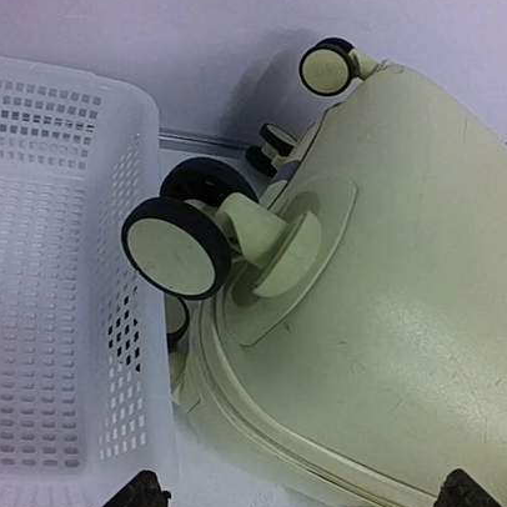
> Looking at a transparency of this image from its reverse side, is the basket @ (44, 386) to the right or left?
Right.
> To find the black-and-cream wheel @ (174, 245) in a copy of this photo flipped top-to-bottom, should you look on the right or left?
Left.
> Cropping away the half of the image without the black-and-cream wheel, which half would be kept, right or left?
Left.
